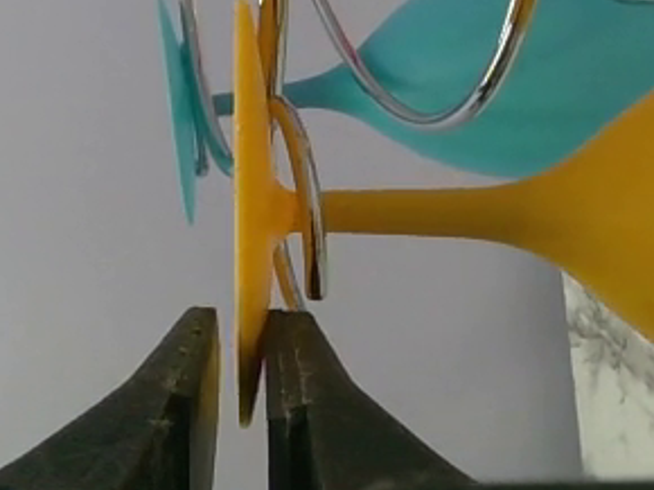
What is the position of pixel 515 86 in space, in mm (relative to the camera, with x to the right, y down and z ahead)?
(56, -47, 266)

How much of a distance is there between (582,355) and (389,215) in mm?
563

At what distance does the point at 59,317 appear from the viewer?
0.715 m

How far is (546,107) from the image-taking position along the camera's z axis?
26.8cm

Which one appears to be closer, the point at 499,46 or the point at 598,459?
the point at 499,46

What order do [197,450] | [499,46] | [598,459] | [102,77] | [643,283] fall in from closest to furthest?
[197,450]
[643,283]
[499,46]
[598,459]
[102,77]

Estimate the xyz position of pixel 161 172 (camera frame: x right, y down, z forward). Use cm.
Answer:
(-13.6, -5.9, 72.1)

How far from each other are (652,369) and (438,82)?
36.1cm

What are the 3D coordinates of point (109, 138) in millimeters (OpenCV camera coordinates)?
(-178, -87, 717)

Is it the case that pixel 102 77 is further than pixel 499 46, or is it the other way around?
pixel 102 77

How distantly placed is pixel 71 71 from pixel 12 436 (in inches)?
11.87

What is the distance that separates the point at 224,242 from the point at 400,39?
46.6cm

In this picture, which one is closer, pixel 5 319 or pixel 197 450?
pixel 197 450

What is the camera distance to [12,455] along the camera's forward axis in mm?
713

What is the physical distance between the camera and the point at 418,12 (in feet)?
0.914

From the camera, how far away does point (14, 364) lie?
2.338 ft

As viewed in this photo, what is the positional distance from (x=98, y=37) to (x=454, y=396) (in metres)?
0.414

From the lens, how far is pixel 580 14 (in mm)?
260

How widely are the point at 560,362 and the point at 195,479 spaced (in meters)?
0.665

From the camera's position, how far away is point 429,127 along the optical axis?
239mm

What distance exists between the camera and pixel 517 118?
27.1cm

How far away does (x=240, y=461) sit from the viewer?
72.5cm

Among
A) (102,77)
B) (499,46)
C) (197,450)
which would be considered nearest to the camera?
(197,450)
